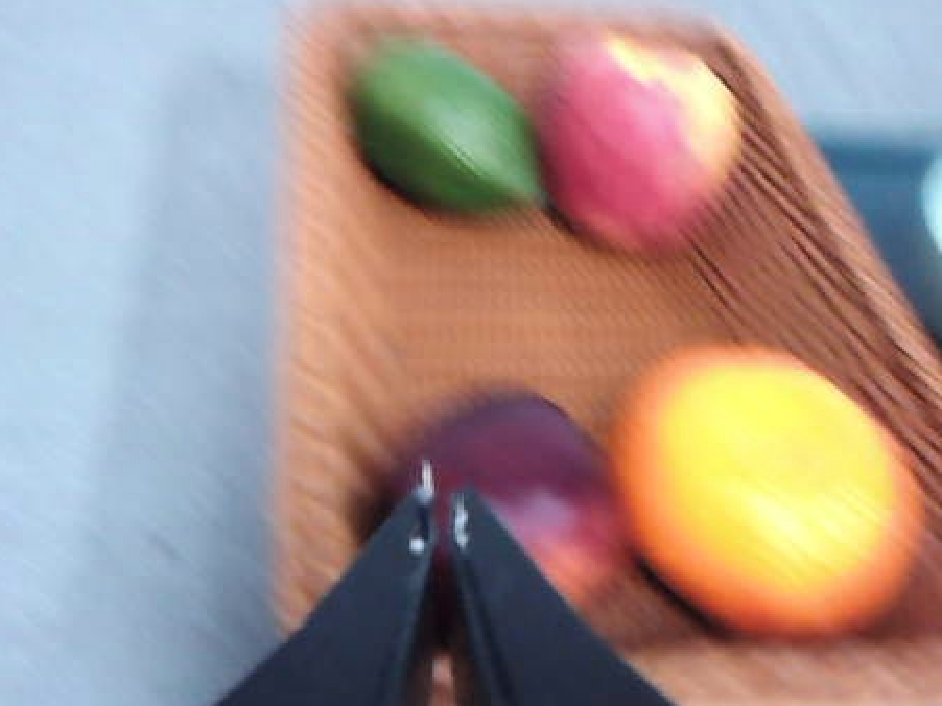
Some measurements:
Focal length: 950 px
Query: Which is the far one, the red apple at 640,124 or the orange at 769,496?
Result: red apple
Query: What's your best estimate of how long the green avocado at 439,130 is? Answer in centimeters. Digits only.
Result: 9.0
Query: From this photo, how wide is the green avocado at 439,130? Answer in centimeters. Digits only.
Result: 5.6
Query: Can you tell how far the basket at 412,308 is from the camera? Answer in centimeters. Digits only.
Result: 35.5
